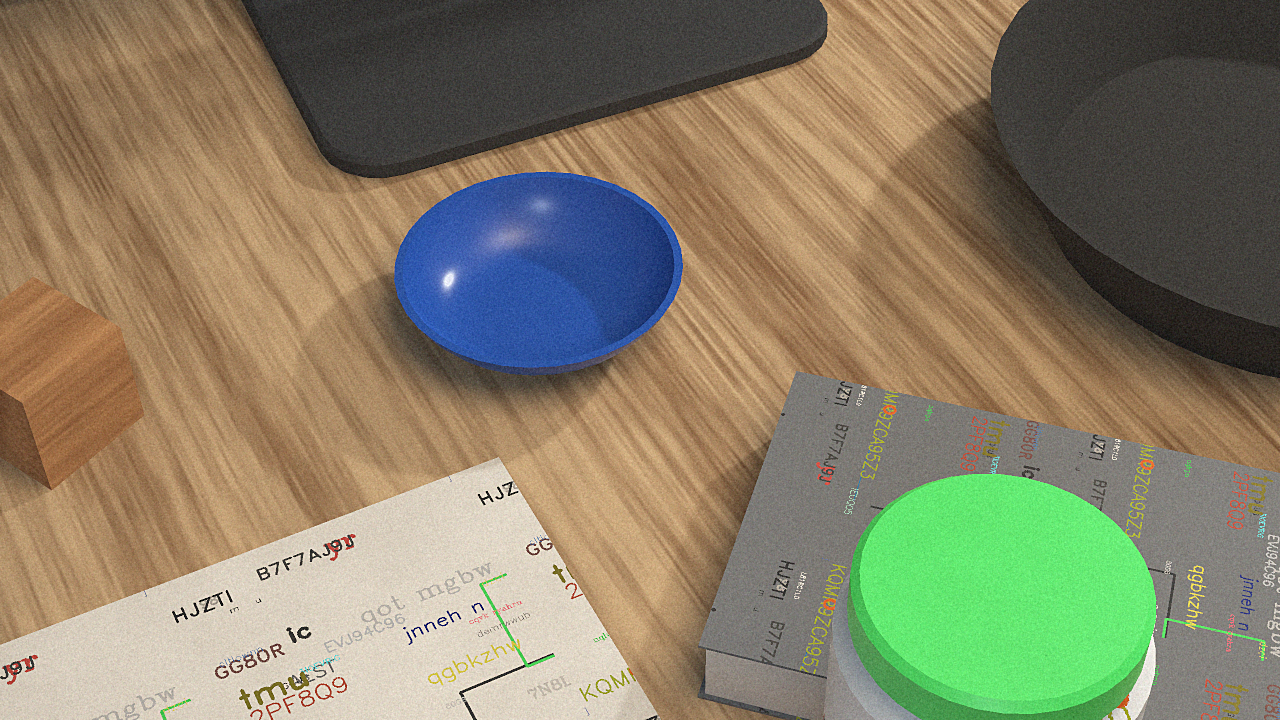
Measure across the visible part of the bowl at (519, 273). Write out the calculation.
Physical size ≈ 10.1 cm
Opposite edges: (394, 273), (681, 273)
Size in the image = 681 − 394 = 287 px
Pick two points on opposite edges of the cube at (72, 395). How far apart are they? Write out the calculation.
Physical size ≈ 5.8 cm
Opposite edges: (72, 299), (72, 473)
Size in the image = 473 − 299 = 174 px
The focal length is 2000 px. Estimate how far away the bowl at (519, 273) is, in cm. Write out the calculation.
Depth = focal length × physical size / size in the image = 2000 × 10.1 / 287 = 70.4 cm
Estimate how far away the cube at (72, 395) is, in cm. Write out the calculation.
Depth = focal length × physical size / size in the image = 2000 × 5.8 / 174 = 66.7 cm
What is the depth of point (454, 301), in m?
0.716
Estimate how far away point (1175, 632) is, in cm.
58.4
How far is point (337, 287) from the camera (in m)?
0.730
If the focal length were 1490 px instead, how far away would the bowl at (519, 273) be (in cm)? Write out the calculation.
Depth = focal length × physical size / size in the image = 1490 × 10.1 / 287 = 52.4 cm
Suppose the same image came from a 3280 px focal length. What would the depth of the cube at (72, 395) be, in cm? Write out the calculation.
Depth = focal length × physical size / size in the image = 3280 × 5.8 / 174 = 109.3 cm
